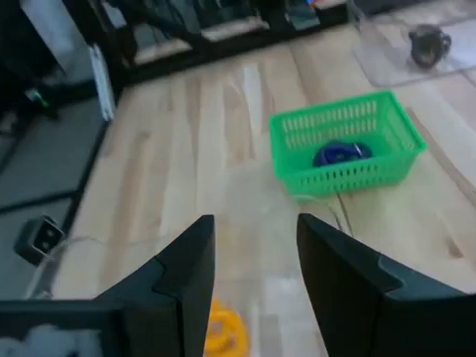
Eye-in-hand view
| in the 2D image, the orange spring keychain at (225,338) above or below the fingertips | below |
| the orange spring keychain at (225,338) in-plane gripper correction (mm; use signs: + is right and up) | (-16, -179) |
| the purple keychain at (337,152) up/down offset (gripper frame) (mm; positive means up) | -53 |
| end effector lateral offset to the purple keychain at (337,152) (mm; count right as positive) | 116 |
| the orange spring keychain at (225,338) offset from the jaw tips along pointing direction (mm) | 121 |
